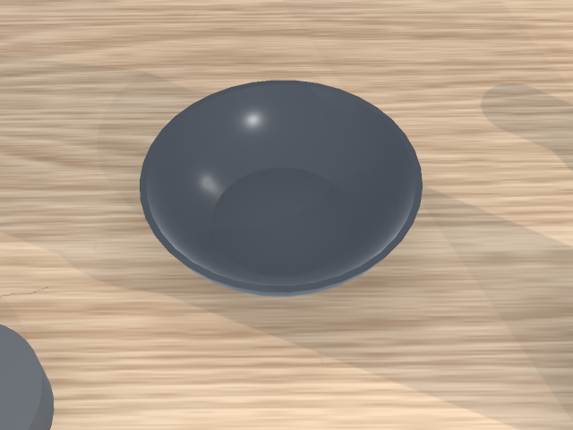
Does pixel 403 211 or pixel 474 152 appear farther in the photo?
pixel 474 152

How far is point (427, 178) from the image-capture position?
1.278ft

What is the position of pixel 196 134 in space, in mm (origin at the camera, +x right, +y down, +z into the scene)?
(-42, -38, 375)

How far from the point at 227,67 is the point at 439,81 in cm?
11.6

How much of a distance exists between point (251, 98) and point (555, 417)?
0.642 ft

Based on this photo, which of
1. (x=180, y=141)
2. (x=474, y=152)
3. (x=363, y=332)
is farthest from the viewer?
(x=474, y=152)

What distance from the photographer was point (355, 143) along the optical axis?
1.244 feet

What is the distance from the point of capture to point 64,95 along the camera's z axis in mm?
429

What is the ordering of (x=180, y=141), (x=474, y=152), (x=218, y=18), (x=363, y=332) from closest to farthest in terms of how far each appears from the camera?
(x=363, y=332) < (x=180, y=141) < (x=474, y=152) < (x=218, y=18)

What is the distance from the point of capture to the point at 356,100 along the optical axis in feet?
1.23

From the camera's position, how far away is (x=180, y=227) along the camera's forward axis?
35.2cm

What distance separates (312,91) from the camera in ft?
1.25

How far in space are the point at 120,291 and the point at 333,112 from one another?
130 mm

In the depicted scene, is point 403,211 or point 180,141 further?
point 180,141

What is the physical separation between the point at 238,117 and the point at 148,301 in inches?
3.93

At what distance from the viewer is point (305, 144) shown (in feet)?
1.28

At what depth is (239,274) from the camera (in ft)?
1.13

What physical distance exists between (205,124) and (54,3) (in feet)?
0.55

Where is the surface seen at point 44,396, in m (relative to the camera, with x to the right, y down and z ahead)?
(-0.092, 0.069, 0.302)

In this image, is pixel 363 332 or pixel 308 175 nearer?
pixel 363 332

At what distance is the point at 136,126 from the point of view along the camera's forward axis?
0.41m

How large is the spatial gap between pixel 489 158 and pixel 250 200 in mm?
122

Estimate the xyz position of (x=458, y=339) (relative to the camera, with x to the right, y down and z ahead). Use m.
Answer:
(0.072, 0.052, 0.333)
